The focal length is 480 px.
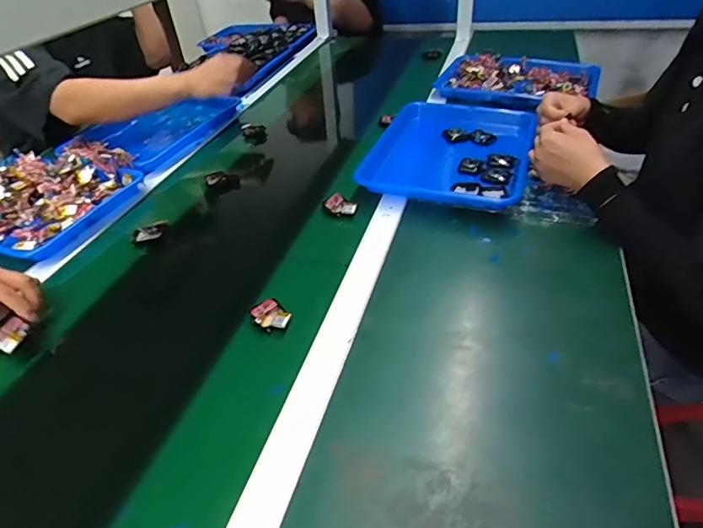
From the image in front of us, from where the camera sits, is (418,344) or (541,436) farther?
(418,344)

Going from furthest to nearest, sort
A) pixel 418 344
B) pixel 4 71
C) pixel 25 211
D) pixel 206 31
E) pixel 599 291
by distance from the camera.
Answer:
1. pixel 206 31
2. pixel 4 71
3. pixel 25 211
4. pixel 599 291
5. pixel 418 344

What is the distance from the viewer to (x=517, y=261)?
62.7 cm

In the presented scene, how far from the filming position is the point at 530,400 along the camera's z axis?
18.48 inches

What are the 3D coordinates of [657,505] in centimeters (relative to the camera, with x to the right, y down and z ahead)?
(23.6, 18.6, 37.3)

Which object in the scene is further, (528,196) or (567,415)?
(528,196)

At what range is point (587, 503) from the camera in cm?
38.8

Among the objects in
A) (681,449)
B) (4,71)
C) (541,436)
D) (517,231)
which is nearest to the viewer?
(541,436)

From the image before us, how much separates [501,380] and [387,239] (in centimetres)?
25.5

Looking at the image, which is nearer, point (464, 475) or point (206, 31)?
point (464, 475)

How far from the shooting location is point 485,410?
463 mm

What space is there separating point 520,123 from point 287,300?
56.4 cm

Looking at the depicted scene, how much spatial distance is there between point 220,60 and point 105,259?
1.631 ft

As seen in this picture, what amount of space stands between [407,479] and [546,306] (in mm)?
273

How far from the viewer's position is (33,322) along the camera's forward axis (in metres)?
0.566

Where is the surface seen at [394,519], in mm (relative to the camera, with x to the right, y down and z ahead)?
(34, 202, 385)

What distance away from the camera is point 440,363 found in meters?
0.512

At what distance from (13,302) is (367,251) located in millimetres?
429

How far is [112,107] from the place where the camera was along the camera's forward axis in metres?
0.943

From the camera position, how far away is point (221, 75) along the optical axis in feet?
3.070

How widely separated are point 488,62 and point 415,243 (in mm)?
701

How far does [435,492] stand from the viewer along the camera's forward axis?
401 millimetres

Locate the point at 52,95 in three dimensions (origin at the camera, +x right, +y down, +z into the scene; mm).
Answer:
(-565, -318, 917)
